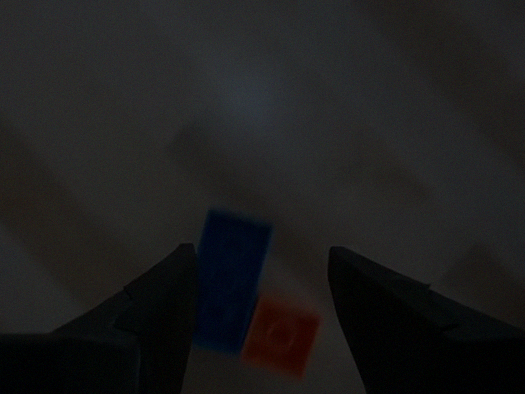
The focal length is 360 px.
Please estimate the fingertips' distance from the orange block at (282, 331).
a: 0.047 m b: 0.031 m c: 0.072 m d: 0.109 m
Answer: c
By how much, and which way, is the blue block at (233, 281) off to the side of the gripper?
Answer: 0.010 m to the left
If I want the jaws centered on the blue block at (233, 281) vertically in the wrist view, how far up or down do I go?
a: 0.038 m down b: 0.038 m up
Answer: a
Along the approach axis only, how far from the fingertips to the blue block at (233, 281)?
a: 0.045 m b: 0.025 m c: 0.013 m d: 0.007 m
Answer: a
